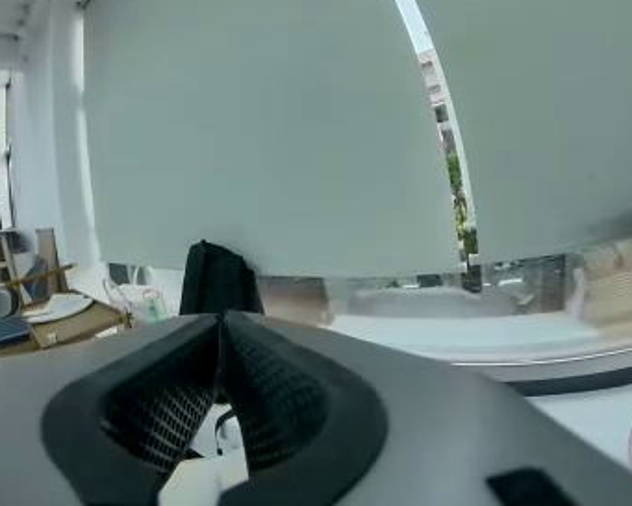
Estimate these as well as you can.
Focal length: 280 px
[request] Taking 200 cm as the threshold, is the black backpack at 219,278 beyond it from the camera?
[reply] No
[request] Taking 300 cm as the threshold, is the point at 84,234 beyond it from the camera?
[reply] No
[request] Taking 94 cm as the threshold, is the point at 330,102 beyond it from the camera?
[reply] No
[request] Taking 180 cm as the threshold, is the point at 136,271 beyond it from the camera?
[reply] No
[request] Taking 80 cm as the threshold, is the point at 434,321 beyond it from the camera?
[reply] Yes
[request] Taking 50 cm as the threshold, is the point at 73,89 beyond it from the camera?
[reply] Yes
